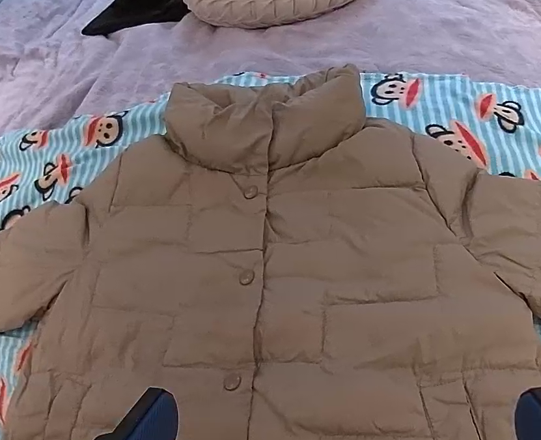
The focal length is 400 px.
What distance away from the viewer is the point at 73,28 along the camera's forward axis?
36.81 inches

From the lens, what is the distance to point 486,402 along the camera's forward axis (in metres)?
0.262

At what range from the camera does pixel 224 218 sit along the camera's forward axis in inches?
16.87

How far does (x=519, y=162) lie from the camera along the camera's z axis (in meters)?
0.418

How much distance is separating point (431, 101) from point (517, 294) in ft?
0.970

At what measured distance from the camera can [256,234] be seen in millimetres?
410

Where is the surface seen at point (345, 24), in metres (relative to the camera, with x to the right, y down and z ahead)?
(0.116, -0.351, 0.646)

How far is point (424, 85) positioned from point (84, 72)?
660 mm

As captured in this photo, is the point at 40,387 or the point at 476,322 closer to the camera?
the point at 476,322

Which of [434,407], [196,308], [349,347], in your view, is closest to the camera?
[434,407]

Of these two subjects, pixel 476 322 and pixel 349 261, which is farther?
pixel 349 261

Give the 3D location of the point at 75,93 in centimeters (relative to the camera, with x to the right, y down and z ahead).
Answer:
(-38.8, -25.5, 69.8)

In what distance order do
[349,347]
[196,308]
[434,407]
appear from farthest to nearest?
[196,308]
[349,347]
[434,407]

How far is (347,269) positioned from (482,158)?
23.0 centimetres

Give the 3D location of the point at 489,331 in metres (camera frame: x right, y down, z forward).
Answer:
(0.185, 0.092, 0.295)

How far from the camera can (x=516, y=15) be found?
0.629 meters

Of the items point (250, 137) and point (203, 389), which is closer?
point (203, 389)

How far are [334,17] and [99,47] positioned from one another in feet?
1.698

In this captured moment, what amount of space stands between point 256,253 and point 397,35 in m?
0.459

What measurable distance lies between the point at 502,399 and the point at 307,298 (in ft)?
0.634

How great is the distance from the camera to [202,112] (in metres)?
0.459

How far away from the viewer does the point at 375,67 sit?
0.560m

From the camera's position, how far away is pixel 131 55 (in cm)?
73.1
